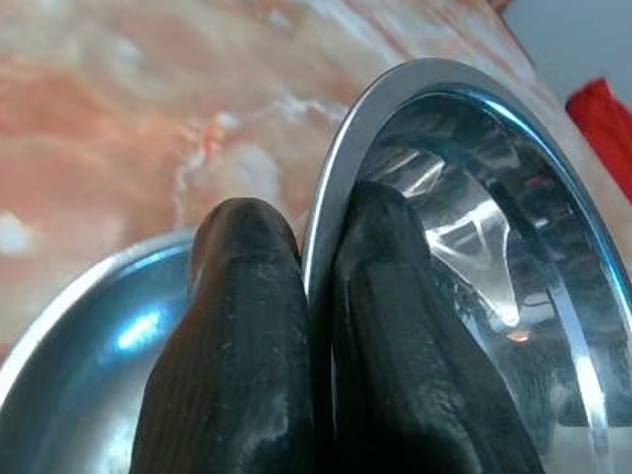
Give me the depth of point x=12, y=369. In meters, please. 0.14 m
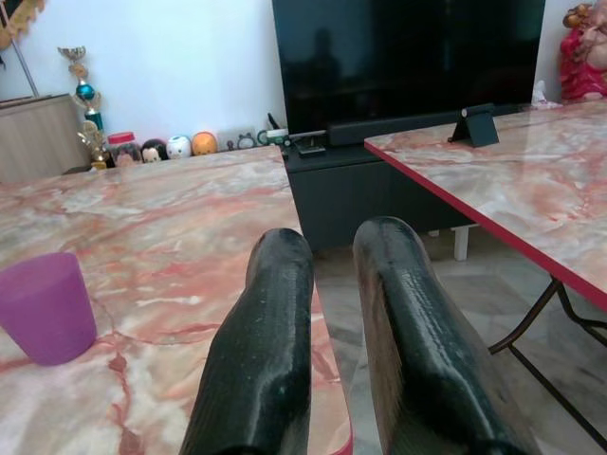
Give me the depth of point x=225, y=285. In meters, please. 0.40 m
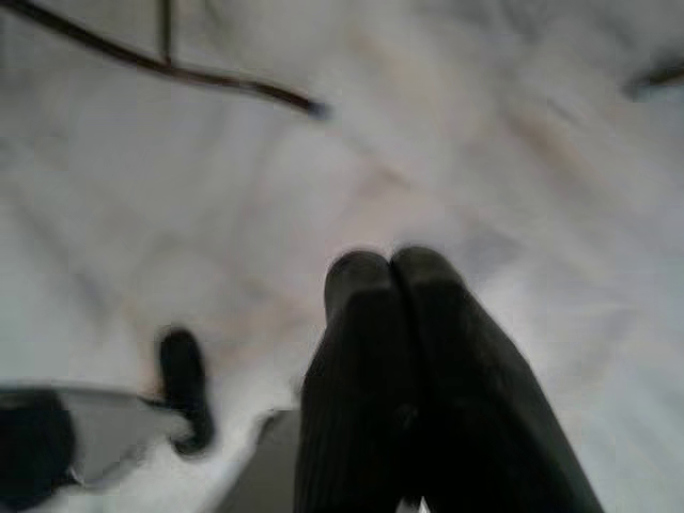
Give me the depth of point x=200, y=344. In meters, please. 0.64 m
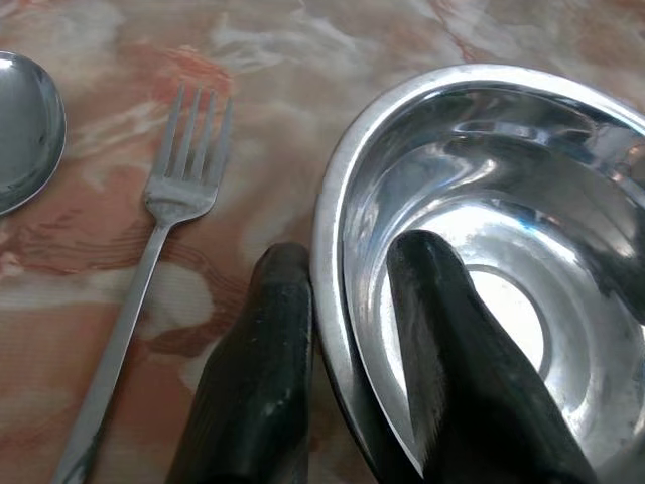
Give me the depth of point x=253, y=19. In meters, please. 0.21 m
